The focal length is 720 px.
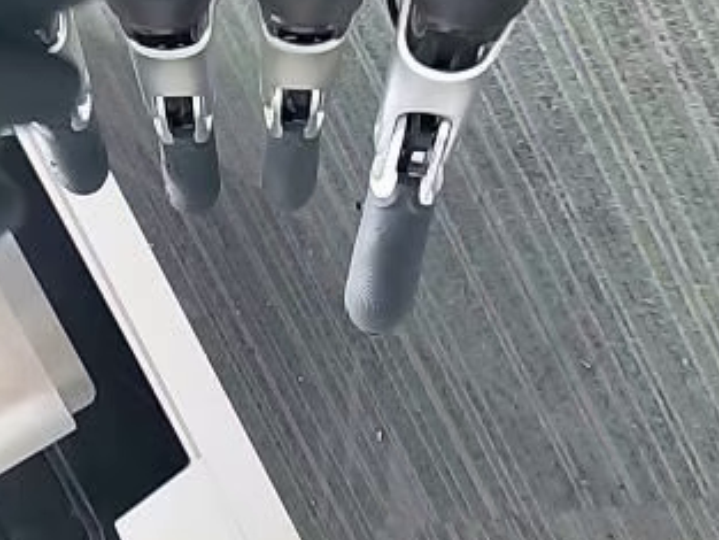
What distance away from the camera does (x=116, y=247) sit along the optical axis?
906 millimetres

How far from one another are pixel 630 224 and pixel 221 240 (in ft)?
1.57

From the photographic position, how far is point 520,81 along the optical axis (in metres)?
0.68

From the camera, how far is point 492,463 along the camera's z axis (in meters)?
0.85

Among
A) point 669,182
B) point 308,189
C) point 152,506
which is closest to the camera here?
point 308,189

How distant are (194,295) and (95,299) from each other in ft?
0.56

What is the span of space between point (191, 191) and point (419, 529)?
858mm

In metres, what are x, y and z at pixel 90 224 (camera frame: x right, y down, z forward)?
(-0.343, -0.058, 0.888)

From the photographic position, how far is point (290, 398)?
3.213 ft

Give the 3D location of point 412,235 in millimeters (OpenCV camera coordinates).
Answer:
(10, -6, 146)

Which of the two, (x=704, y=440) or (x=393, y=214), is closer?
(x=393, y=214)

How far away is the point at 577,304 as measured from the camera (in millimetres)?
729

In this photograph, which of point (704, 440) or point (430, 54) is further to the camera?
point (704, 440)

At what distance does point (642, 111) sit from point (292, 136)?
540mm

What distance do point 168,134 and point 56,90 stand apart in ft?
0.29

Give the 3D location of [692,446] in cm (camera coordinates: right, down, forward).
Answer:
(29.9, 16.5, 72.7)

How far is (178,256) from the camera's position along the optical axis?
3.243 feet

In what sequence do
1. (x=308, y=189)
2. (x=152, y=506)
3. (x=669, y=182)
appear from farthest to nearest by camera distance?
(x=152, y=506), (x=669, y=182), (x=308, y=189)

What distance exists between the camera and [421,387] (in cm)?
85.9

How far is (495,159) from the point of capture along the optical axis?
718 mm

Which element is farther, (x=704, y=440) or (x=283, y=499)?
(x=283, y=499)

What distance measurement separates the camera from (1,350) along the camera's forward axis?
536mm

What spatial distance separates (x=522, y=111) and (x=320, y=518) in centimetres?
64.1
